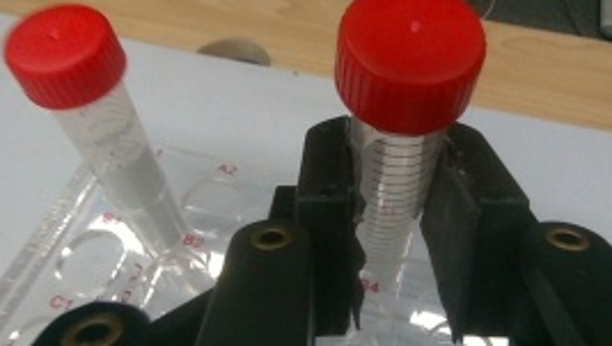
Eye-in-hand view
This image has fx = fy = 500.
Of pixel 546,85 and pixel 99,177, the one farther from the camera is pixel 546,85.
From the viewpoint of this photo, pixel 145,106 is 26 cm away.
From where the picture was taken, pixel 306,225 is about 8 cm away.
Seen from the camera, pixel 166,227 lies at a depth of 14 cm.
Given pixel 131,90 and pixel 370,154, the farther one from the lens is pixel 131,90.
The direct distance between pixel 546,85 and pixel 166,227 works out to 24 cm.
